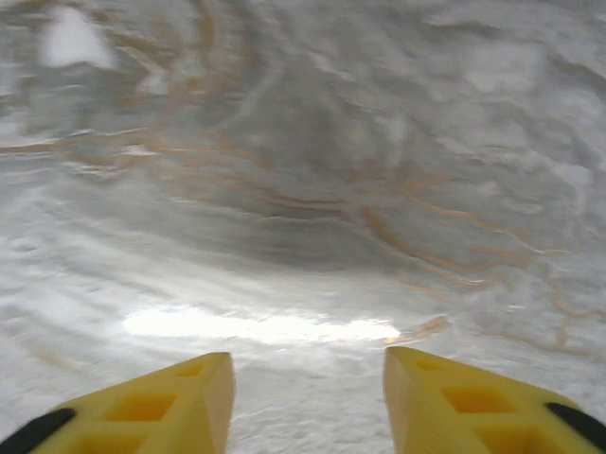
What distance separates point (98, 342) from the camera?
Roughly 5.4 in.
For this image, determine the depth of point (298, 394).
Roughly 5.5 in.
Has point (585, 104) got more than 10 in of space between it and the camera? (Y/N)
N.
Estimate the distance between the camera and point (75, 246).
Roughly 5.1 in.
Can you estimate how far point (298, 394) is from point (86, 216)?
Roughly 4.0 in.
What's the z-distance of point (261, 263) from the camera?
Roughly 5.1 in.
